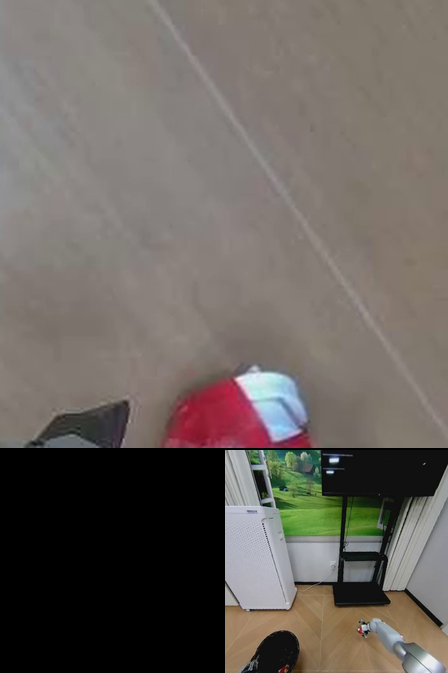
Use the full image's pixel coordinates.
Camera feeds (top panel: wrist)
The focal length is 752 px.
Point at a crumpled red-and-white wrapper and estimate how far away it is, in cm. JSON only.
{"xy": [238, 433], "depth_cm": 24.3}
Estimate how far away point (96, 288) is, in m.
0.255
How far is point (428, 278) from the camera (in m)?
0.315
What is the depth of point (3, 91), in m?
0.241
